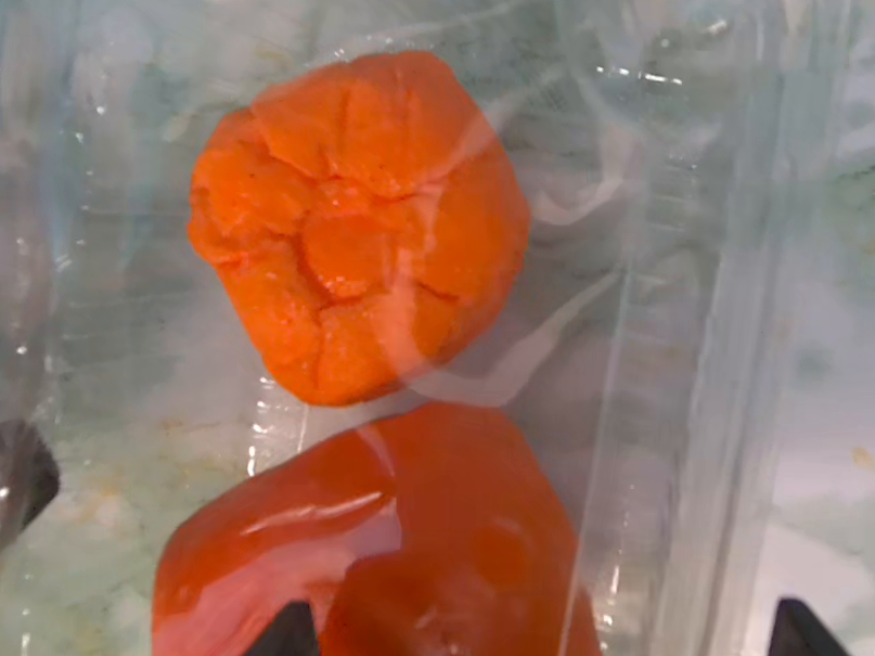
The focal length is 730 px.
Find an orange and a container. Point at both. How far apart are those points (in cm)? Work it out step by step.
Orange: pixel (363, 217), depth ~ 13.3 cm
Container: pixel (630, 13), depth ~ 17.6 cm
Offset in the image plane ~ 7.2 cm
Depth offset = 17.6 - 13.3 = 4.3 cm
Total distance = sqrt(offset in the image plane**2 + depth offset**2) = sqrt(7.2**2 + 4.3**2) = 8.4 cm
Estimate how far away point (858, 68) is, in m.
0.165
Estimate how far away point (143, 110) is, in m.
0.201
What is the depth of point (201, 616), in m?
0.117
